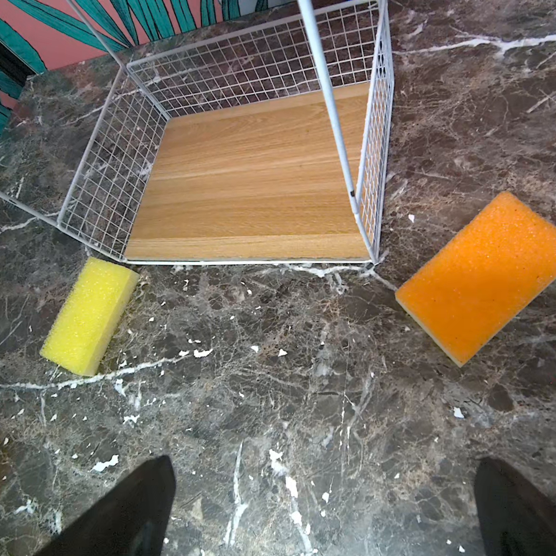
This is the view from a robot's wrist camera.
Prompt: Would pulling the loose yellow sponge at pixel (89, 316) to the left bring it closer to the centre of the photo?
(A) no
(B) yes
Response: (A)

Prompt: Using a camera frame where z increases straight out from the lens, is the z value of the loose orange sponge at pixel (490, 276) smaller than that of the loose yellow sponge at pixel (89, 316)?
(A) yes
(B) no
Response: (A)

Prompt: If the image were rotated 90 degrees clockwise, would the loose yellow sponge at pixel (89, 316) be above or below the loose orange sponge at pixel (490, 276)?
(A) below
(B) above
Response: (B)

